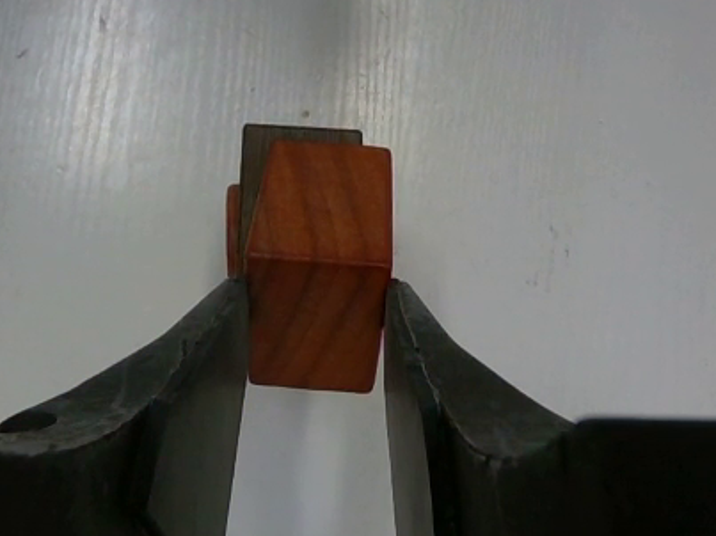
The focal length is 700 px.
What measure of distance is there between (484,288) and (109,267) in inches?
5.74

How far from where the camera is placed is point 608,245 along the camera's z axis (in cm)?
28.5

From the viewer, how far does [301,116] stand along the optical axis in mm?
272

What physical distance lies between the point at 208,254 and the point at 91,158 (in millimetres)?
58

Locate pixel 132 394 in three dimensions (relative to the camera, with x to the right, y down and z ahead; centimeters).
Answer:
(-2.8, 1.6, 8.7)

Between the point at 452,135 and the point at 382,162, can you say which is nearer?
the point at 382,162

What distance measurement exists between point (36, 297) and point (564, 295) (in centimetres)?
20.5

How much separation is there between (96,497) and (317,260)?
3.19 inches

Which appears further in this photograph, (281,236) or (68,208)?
(68,208)

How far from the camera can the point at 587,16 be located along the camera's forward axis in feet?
0.935

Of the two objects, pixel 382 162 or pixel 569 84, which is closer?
pixel 382 162

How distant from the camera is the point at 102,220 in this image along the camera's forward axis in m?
0.264

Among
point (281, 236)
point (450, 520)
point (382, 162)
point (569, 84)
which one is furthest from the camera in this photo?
point (569, 84)

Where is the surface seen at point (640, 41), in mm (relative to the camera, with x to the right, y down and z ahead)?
(118, -95, 287)

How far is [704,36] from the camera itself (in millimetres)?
290

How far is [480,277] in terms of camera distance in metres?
0.280

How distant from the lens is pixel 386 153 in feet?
0.545

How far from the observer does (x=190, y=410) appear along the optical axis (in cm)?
9.6

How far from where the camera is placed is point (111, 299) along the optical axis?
0.265m

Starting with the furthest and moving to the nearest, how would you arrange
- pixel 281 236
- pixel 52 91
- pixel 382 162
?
pixel 52 91, pixel 382 162, pixel 281 236

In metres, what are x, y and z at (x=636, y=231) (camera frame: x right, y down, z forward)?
(0.114, -0.015, 0.287)

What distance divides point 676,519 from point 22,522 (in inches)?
1.77

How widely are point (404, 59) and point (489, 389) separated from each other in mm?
211
